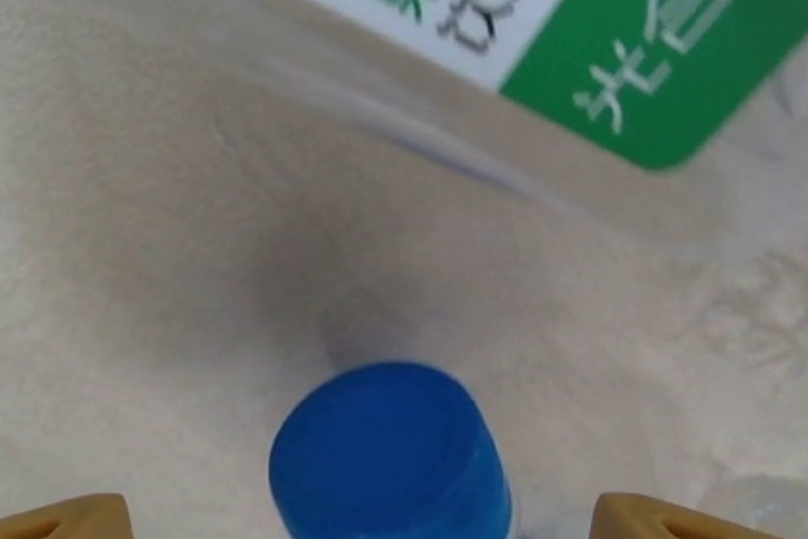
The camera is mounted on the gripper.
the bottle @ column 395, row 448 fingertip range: 1 cm
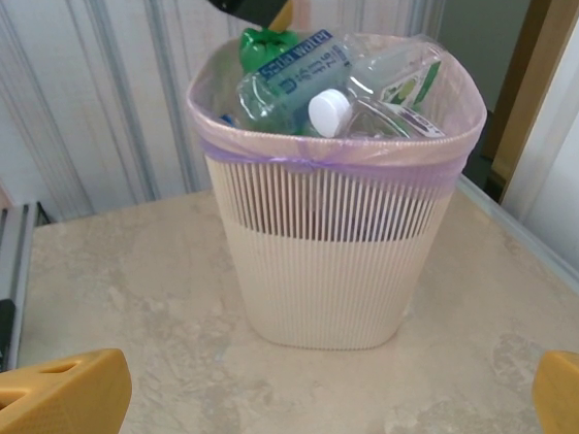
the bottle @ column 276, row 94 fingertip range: 30 cm
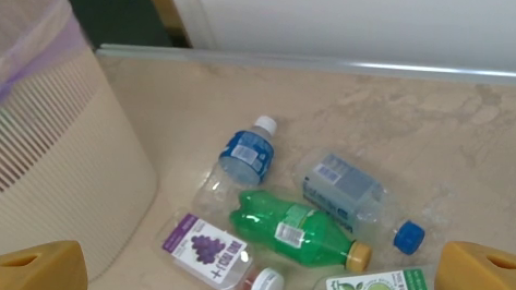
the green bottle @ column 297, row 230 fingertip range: 37 cm
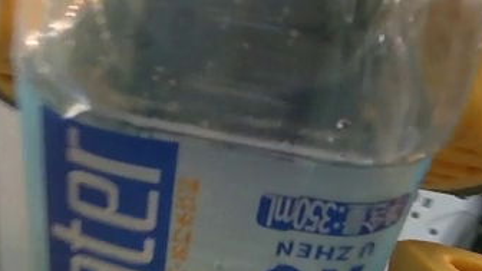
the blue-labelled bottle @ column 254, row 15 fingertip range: 6 cm
